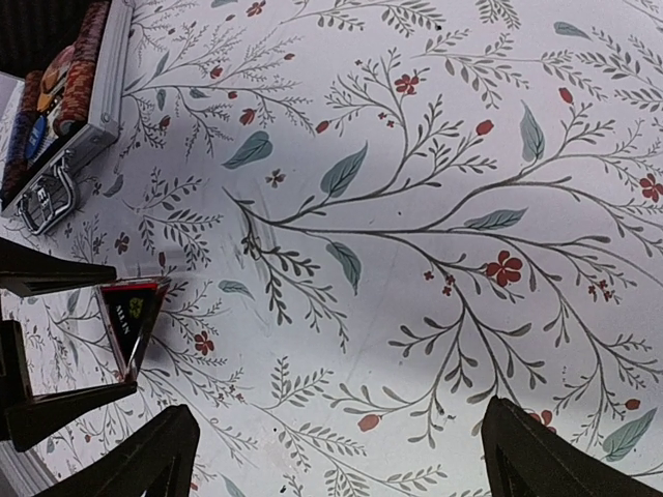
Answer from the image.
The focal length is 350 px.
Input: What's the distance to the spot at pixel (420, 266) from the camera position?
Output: Around 15.7 cm.
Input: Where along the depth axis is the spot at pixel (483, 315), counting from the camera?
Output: Around 14.4 cm.
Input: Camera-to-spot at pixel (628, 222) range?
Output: Around 12.5 cm.
